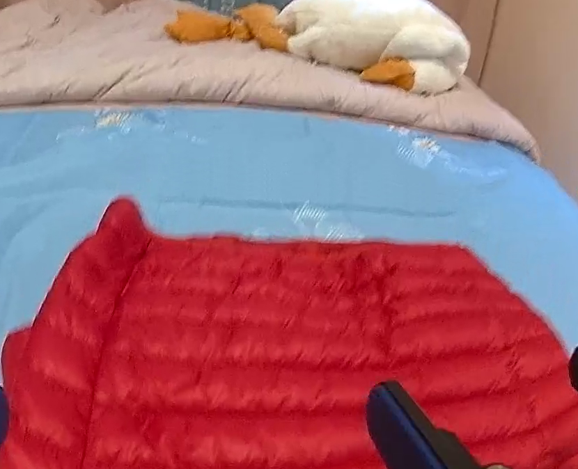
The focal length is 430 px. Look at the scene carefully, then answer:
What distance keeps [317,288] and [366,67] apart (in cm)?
77.1

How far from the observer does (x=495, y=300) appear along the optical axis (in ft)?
1.13

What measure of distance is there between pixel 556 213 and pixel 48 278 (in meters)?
0.83

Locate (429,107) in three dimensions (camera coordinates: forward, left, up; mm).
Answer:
(905, -326, 284)

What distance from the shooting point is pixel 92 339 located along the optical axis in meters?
0.23

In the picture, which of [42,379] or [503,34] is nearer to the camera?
[42,379]

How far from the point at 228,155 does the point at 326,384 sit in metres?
0.45

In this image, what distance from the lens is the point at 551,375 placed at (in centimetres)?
28.2

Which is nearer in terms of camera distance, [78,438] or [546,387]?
[78,438]

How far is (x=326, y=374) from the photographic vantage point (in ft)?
0.80

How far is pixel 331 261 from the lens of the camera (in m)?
0.37

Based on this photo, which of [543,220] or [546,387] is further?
[543,220]

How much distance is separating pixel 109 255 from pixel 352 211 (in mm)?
350

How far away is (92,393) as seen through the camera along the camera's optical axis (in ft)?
0.67

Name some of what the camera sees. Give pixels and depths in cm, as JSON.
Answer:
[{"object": "blue floral bedspread", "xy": [25, 198], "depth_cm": 46.4}, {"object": "grey quilt", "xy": [164, 80], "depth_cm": 75.9}, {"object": "white plush goose", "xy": [373, 38], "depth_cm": 89.4}]

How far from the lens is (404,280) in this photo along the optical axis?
0.34 m

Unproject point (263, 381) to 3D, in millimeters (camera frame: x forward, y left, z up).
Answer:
(232, 12, -83)

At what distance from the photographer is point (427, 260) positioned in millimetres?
374
